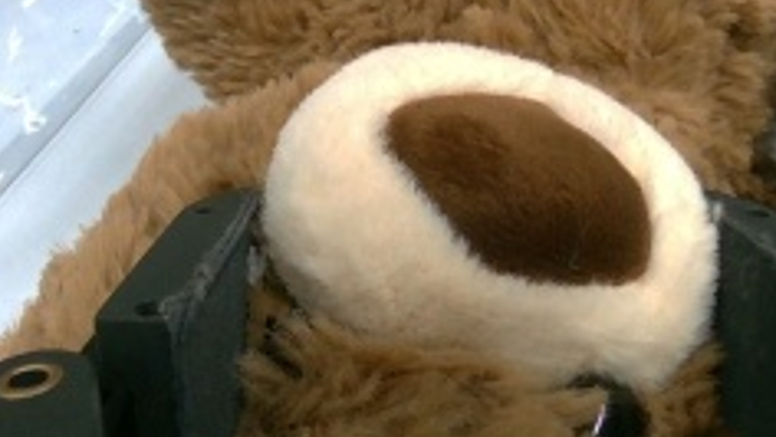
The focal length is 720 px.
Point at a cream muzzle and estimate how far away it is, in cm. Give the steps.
Location: (485, 205)
Edges: (276, 151), (715, 265)
Size in pixels = √((715 - 276)² + (265 - 151)²) = 454 px
True size ≈ 5.9 cm
Distance from the camera = focal length · true size / size in pixels = 720 · 5.9 / 454 = 9.4 cm
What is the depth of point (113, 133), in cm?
23.7
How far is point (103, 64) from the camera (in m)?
0.254
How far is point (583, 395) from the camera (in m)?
0.088
